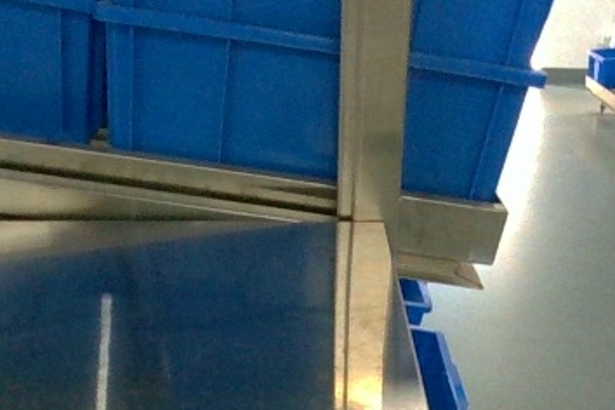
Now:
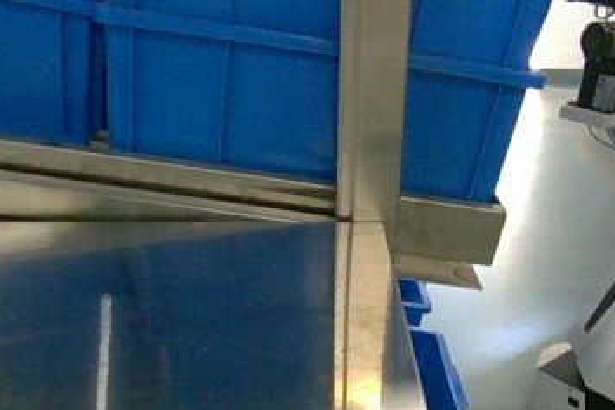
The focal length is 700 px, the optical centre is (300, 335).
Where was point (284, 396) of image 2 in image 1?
[284, 396]
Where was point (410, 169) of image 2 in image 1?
[412, 168]
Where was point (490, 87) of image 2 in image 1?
[492, 86]
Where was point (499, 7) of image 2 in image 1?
[501, 6]
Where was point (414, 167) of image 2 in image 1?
[415, 166]
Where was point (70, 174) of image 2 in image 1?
[70, 173]
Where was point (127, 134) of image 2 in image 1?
[128, 133]
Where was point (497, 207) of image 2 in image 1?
[498, 206]
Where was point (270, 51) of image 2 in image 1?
[271, 49]
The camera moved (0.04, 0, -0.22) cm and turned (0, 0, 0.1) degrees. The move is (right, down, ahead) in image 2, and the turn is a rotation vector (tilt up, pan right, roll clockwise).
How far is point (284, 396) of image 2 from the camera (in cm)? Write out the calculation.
In image 1: (284, 396)
Lens distortion: small
Without the rotation = (284, 396) rotated by (0, 0, -0.1) degrees = (284, 396)
Parallax in x = 284 - 284 = 0 px, too small to triangulate
Estimated depth ≈ 47.9 cm
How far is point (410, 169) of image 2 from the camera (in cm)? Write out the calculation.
In image 1: (412, 168)
Lens distortion: small
Without the rotation = (412, 168) rotated by (0, 0, -0.1) degrees = (412, 168)
Parallax in x = 412 - 410 = 2 px, too small to triangulate
Estimated depth ≈ 80.4 cm
